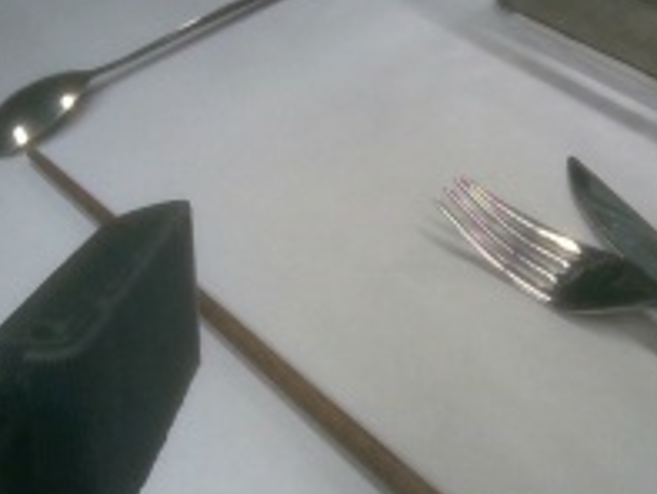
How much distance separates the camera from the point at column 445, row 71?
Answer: 27.6 cm
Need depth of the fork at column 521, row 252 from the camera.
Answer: 21.1 cm
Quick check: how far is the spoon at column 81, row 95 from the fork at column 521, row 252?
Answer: 19.4 cm
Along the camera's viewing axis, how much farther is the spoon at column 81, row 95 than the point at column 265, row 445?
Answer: 11.6 cm
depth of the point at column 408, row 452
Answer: 17.8 cm
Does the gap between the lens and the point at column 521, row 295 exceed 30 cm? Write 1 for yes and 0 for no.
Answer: 0
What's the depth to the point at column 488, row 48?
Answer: 28.1 cm
